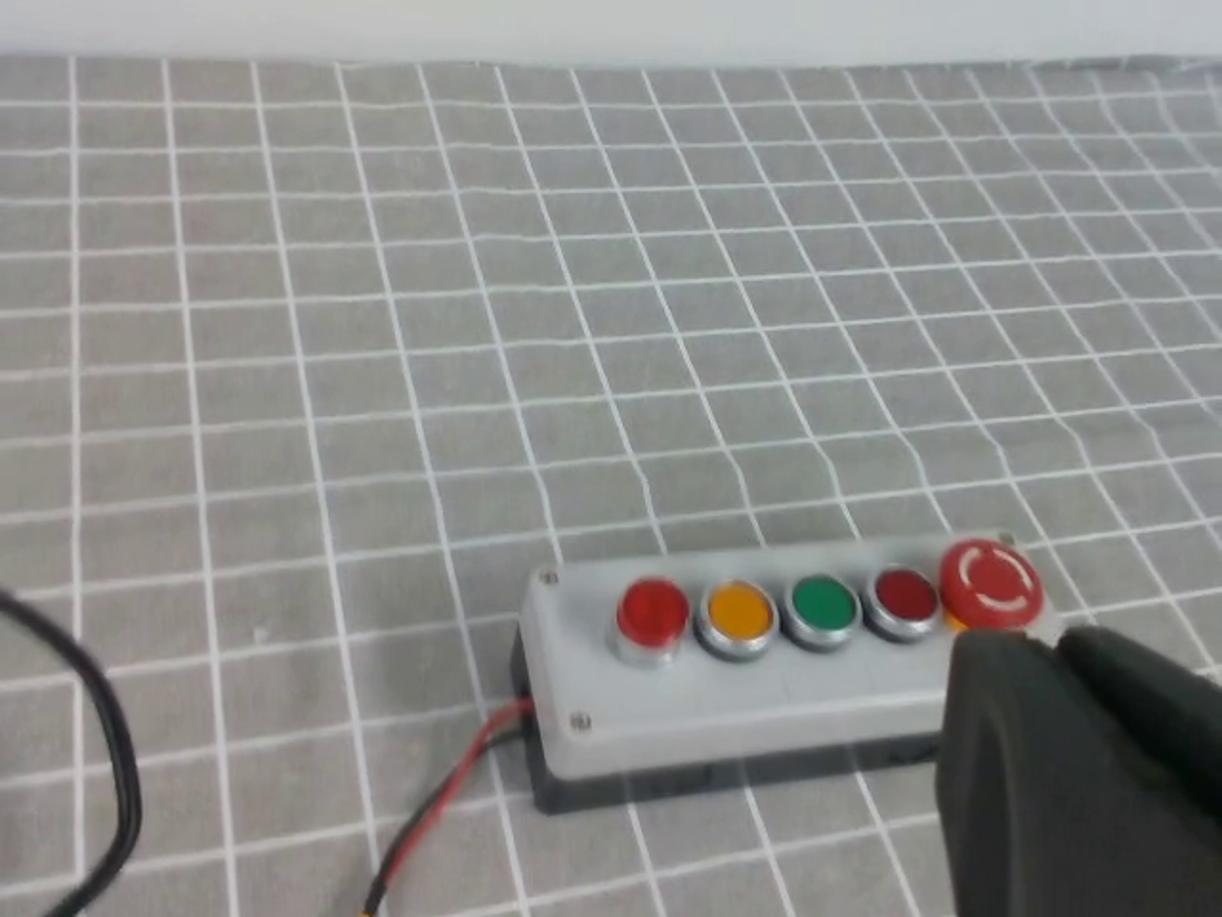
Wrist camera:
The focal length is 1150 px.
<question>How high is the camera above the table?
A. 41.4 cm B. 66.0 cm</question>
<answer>A</answer>
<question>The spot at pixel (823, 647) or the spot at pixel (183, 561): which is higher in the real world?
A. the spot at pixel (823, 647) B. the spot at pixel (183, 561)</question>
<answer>A</answer>
